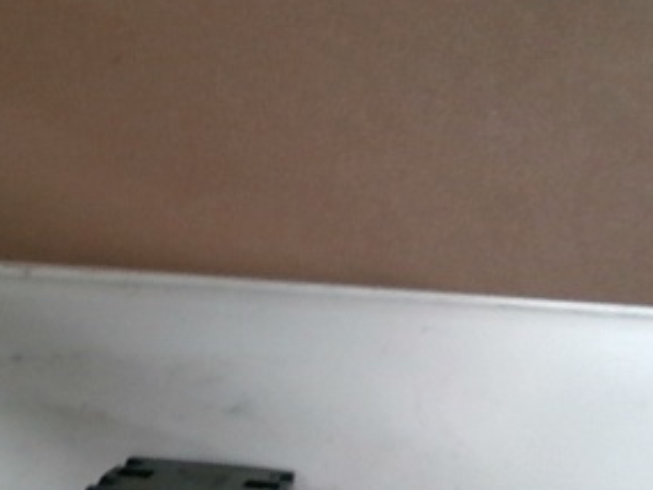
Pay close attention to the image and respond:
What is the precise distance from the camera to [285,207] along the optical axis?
0.303 metres

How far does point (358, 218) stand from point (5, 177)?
0.123m

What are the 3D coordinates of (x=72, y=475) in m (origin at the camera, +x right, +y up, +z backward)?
(-0.052, -0.047, -0.176)

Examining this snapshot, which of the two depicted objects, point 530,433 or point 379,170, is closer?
point 530,433

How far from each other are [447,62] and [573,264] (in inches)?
3.09

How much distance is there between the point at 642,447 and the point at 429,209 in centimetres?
14.5

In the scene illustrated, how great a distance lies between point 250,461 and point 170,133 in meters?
0.158

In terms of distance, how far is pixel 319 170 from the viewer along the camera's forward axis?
30.2 centimetres

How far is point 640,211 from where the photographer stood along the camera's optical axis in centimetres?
30.2

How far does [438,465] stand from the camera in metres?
0.170

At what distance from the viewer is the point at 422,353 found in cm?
16.9

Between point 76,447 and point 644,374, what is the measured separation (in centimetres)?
11.2

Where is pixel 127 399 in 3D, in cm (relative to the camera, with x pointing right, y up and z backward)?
(-4.0, -3.1, -17.3)

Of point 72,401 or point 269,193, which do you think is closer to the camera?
point 72,401

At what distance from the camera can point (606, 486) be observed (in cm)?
16.9

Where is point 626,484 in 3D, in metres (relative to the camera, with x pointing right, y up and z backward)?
(0.057, -0.046, -0.169)

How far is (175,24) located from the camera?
0.301 metres

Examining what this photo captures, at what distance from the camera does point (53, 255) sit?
305mm

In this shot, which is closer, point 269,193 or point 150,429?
point 150,429

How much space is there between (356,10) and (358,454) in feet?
0.570

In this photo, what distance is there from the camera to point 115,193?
0.304 meters
